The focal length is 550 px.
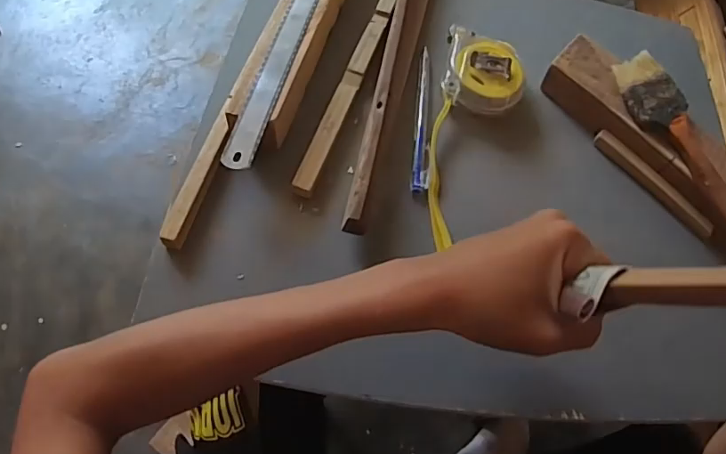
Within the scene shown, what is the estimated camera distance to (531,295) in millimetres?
244

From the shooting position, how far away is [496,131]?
40.9cm

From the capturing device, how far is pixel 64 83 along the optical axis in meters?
1.000

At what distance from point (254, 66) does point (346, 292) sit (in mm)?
202

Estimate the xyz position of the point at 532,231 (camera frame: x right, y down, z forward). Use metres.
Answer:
(0.081, 0.004, 0.252)

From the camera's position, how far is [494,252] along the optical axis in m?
0.252

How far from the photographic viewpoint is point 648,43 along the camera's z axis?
0.476 meters

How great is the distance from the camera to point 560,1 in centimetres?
48.7

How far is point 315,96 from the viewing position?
1.329 feet

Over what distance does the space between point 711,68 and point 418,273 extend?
2.573 ft

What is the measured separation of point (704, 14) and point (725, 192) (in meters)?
0.639

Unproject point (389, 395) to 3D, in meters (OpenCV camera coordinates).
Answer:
(0.017, 0.105, 0.330)

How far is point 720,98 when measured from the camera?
0.705 m

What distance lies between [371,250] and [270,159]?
0.318 feet

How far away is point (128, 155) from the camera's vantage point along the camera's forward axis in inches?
36.90

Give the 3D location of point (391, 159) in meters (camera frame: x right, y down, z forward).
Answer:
(0.021, -0.048, 0.392)
